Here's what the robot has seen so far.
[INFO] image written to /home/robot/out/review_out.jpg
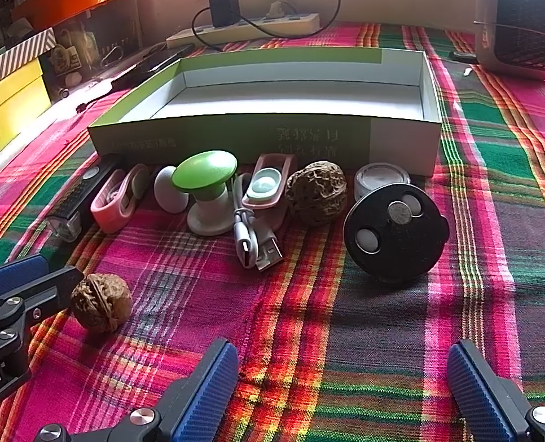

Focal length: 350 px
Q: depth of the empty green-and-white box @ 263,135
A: ~19.7 centimeters.
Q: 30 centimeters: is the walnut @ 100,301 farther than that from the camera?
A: No.
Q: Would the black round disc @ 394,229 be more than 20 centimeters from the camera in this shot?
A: No.
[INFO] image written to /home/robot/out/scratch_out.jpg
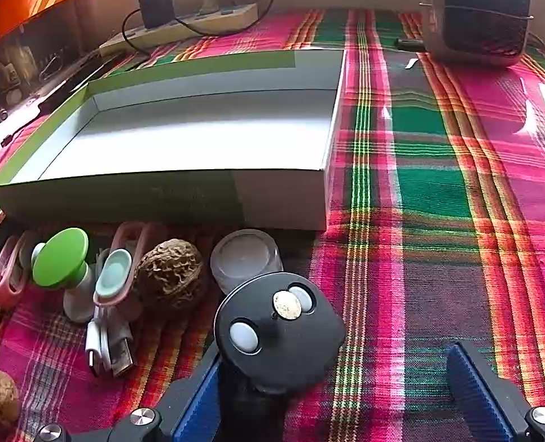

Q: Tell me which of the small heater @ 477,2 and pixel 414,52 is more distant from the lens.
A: Pixel 414,52.
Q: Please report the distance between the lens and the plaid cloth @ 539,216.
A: ~14.3 centimeters.
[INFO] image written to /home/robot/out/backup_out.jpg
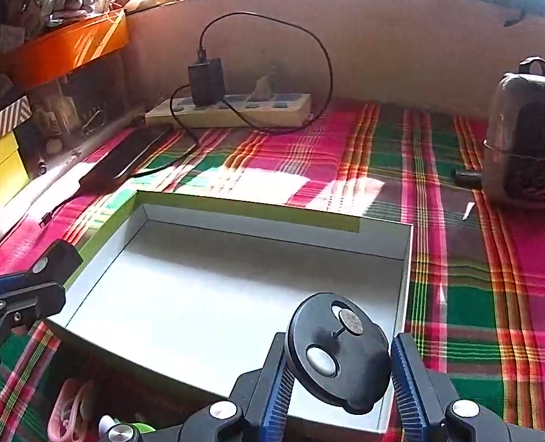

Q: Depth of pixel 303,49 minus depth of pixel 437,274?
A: ~27.4 centimeters.
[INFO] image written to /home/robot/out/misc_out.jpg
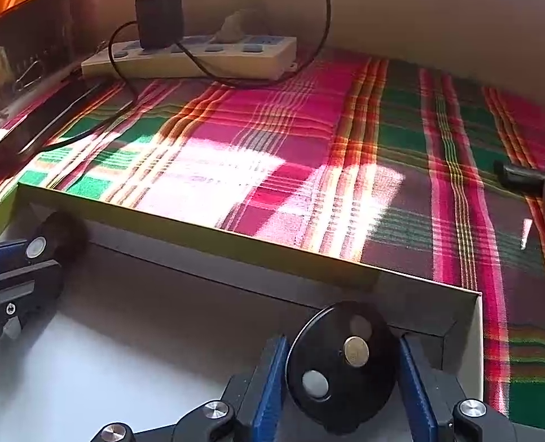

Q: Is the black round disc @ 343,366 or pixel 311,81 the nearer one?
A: The black round disc @ 343,366.
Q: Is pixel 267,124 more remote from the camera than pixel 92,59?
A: No.
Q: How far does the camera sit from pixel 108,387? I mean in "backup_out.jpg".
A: ~19.3 centimeters.
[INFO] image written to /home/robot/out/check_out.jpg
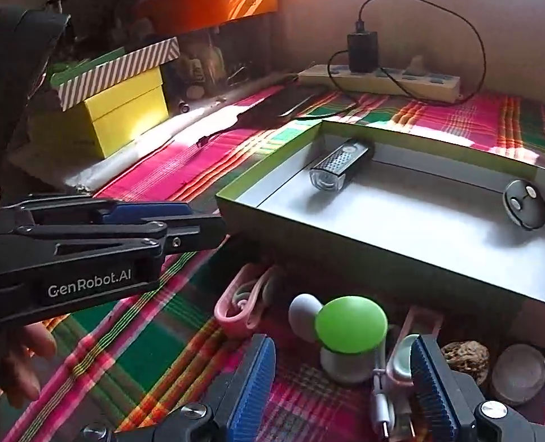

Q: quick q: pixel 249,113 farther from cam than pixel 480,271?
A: Yes.
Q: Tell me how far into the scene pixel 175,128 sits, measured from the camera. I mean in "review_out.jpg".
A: ~21.3 centimeters.
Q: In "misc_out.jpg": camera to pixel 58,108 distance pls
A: ~28.9 centimeters.
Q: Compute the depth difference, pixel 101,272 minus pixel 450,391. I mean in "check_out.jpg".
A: ~3.5 centimeters.
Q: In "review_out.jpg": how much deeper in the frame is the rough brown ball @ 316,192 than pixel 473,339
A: ~4.2 centimeters.
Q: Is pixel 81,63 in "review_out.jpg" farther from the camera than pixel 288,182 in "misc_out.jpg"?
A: Yes.
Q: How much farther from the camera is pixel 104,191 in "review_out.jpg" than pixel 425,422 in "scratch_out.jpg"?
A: 10.7 centimeters.
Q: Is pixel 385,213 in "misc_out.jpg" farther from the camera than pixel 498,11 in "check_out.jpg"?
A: No.
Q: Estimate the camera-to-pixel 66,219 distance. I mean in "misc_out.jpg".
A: ~15.8 centimeters.
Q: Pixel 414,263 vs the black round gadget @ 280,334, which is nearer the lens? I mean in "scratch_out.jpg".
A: The black round gadget @ 280,334.
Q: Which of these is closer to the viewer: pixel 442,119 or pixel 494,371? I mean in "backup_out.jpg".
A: Pixel 494,371.
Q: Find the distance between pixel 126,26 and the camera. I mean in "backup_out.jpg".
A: ~53.7 centimeters.
